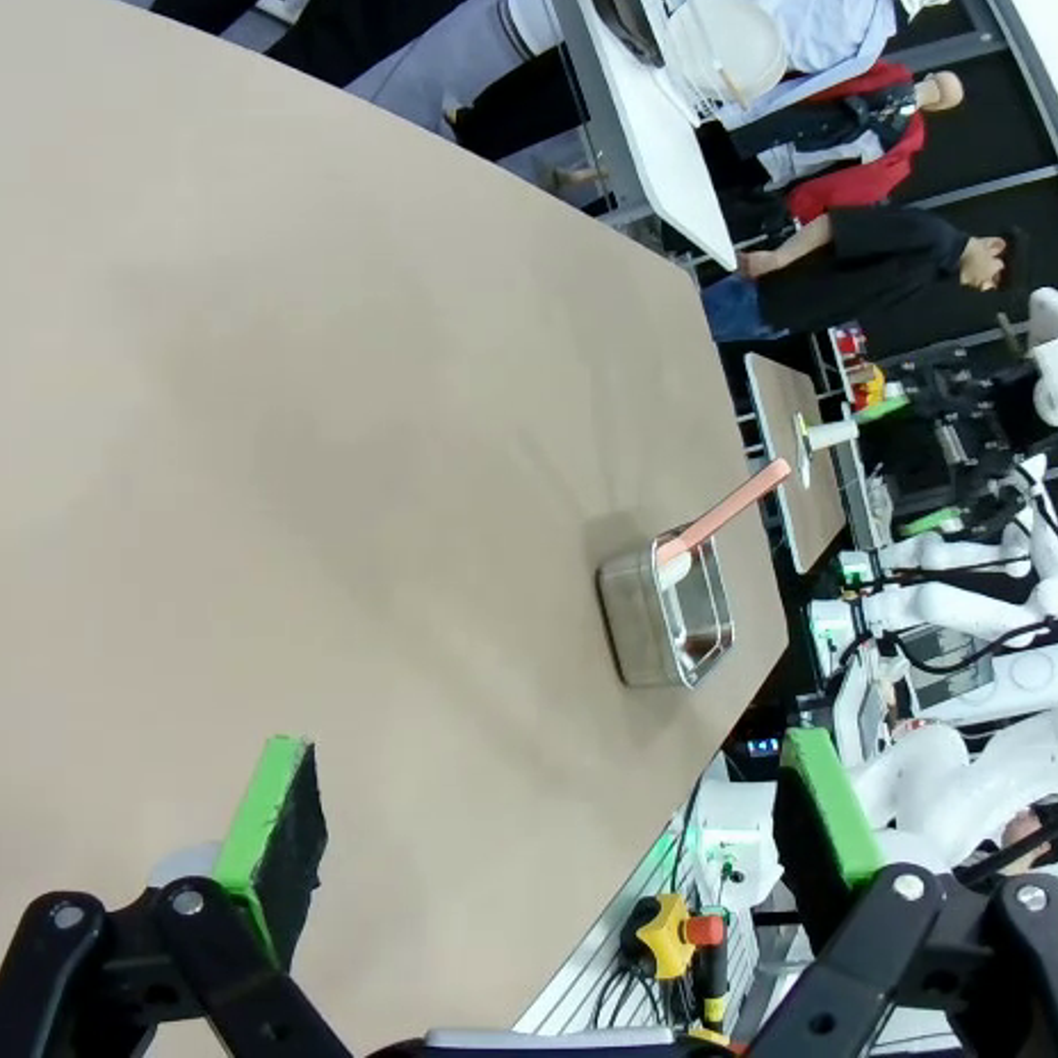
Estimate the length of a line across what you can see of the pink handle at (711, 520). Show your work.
Physical size ≈ 13.5 cm
Endpoints: (656, 563), (787, 463)
Apparent size = √((787 − 656)² + (563 − 463)²) = 165 px
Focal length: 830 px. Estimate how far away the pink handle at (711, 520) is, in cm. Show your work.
Depth = focal length × physical size ÷ apparent size = 830 × 13.5 ÷ 165 = 67.9 cm
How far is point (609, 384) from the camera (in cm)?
79.3
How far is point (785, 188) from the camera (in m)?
2.932
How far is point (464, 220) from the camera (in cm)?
60.6
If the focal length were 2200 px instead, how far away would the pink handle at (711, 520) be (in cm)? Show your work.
Depth = focal length × physical size ÷ apparent size = 2200 × 13.5 ÷ 165 = 180.0 cm
